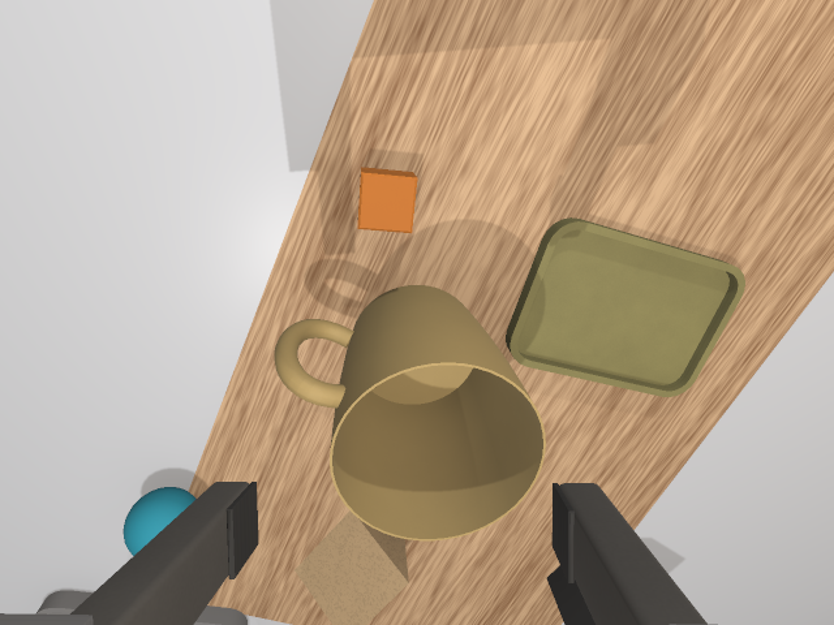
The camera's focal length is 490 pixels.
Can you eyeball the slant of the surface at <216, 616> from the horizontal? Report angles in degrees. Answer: 89
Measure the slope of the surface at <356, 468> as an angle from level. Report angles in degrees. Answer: 88
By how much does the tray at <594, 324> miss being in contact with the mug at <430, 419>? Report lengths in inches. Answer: 0.6
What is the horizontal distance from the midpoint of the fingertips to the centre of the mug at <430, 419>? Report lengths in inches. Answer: 1.2
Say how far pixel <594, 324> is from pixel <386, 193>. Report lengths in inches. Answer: 6.0
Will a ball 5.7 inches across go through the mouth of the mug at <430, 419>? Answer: No
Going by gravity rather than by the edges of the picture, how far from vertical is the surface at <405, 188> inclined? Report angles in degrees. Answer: 90
